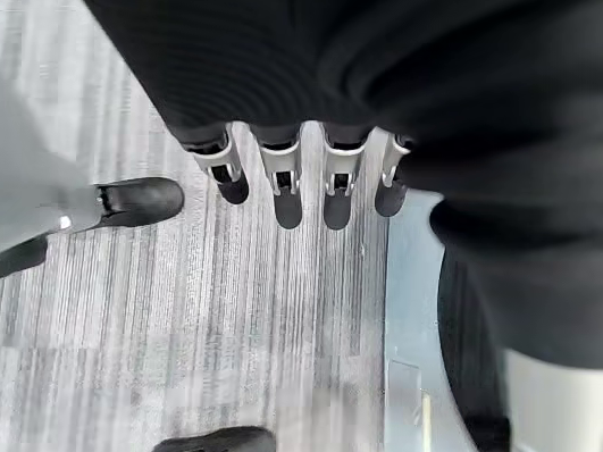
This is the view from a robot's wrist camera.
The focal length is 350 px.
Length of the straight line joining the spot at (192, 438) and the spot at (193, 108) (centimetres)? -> 56.1
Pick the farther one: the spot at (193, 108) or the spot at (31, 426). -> spot at (31, 426)
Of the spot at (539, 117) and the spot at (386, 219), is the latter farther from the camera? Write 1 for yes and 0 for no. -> 1
